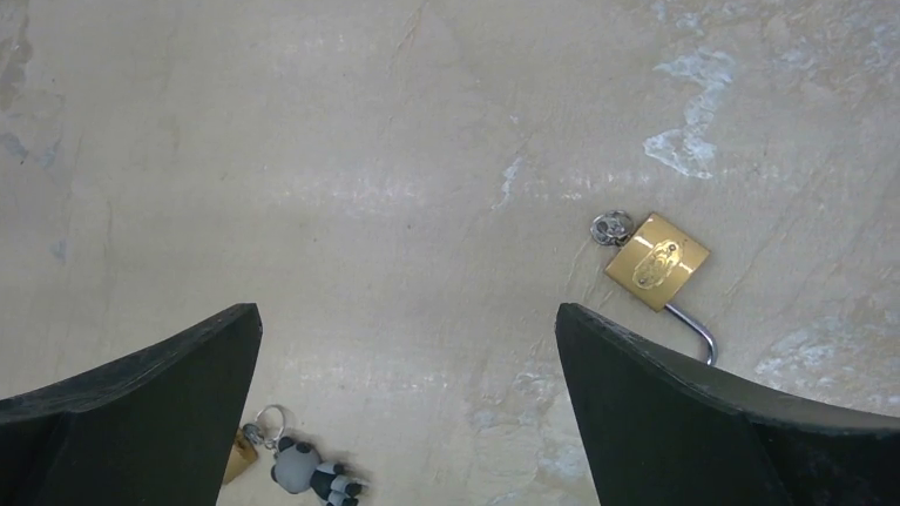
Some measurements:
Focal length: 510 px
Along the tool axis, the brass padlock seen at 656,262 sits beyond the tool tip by 6.6 cm.
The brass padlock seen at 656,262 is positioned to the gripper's right.
